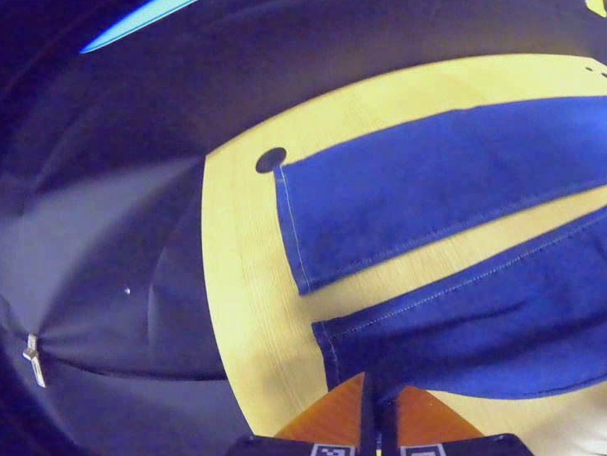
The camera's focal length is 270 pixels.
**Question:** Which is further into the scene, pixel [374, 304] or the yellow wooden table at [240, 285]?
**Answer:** The yellow wooden table at [240, 285], I'd say.

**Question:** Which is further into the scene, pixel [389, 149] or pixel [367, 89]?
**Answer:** Pixel [367, 89], I'd say.

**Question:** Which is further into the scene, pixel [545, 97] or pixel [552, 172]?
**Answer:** Pixel [545, 97], I'd say.

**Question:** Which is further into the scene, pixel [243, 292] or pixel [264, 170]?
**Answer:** Pixel [264, 170], I'd say.

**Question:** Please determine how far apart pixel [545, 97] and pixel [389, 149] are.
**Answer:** Estimated: 34 cm.

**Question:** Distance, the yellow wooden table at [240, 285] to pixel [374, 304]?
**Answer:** roughly 18 cm

